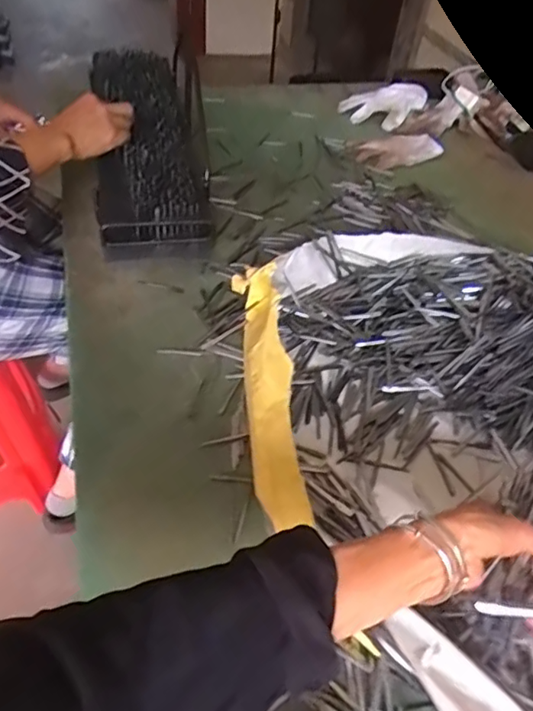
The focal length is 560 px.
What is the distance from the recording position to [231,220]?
2.857ft

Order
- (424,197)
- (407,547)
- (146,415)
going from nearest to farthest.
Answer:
(407,547) → (146,415) → (424,197)

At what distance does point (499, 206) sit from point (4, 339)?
2.893ft

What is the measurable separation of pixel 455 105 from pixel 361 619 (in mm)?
1071

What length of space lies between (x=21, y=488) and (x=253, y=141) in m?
0.780

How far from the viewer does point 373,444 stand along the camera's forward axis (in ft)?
1.948

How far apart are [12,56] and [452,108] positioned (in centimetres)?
191.9

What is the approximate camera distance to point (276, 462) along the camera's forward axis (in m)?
0.526

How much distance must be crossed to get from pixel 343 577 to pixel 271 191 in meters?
0.714

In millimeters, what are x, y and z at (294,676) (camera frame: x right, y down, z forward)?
(15, 177, 307)

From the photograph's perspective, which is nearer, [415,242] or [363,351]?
[363,351]

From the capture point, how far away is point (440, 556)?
0.388 meters

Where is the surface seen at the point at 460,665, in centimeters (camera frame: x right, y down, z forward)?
(14.0, 22.3, 40.2)

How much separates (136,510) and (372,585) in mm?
264

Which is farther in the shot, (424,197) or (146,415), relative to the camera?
(424,197)

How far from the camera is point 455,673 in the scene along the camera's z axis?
0.399 metres

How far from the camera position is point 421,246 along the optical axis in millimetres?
750

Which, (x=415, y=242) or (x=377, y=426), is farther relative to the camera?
(x=415, y=242)

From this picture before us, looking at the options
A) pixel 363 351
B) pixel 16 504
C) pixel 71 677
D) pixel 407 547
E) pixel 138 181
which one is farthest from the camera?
pixel 16 504

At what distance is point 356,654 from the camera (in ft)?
1.469

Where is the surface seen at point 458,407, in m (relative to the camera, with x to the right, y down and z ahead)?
(0.217, 0.058, 0.631)

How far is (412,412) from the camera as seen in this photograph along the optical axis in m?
0.626

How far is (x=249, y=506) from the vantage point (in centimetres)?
53.9
